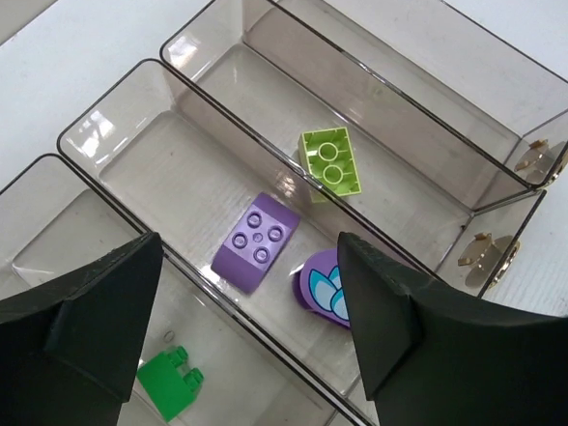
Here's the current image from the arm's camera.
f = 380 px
Which way would a fan aimed from the green lego seen at (x=175, y=381) at the yellow-green brick seen at (x=331, y=159) push the air, right or left as seen by the camera?
right
If the yellow-green brick seen at (x=331, y=159)'s image x-coordinate (increasing rightward) were mistakenly reported using the green lego seen at (x=175, y=381)'s, would the value be too large or too small?
too small
If you crop this photo a little at a time from the bottom edge, which of the green lego seen at (x=175, y=381) or the purple brick seen at (x=259, y=241) gets cut off first?
the green lego
